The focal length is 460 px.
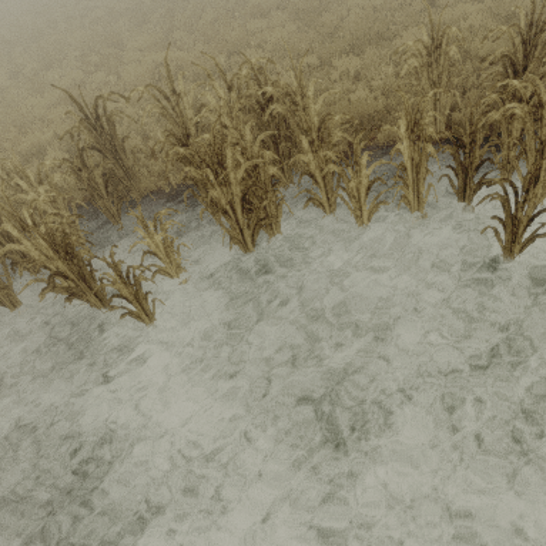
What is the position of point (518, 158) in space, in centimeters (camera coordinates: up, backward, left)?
(135, -526, -291)

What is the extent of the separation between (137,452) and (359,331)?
2559 mm

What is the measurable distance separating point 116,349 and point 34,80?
1050 cm

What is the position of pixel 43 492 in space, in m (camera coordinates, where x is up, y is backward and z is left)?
(-2.10, -4.48, 2.18)

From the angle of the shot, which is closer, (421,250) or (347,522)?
(347,522)

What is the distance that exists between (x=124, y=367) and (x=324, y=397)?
2378mm

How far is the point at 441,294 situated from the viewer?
4.97 meters

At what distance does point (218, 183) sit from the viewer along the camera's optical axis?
5.21 m

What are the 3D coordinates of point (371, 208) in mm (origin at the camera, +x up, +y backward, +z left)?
(802, -5647, -1243)

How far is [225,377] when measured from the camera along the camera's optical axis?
194 inches

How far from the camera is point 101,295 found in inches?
230

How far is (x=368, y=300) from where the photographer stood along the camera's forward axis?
203 inches

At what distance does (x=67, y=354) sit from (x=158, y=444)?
6.32 ft

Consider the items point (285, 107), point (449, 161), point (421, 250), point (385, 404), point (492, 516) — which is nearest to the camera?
point (492, 516)

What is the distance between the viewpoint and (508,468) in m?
3.64

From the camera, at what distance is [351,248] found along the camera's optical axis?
5775mm

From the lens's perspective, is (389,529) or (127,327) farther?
(127,327)

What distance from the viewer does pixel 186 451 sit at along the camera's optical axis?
14.6 feet

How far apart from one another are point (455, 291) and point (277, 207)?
2452mm

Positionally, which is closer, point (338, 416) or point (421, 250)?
point (338, 416)

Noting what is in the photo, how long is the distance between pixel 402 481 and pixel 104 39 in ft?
49.8

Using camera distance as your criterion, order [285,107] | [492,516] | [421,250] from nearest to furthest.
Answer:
[492,516] < [421,250] < [285,107]

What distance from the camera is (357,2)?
10.9 metres
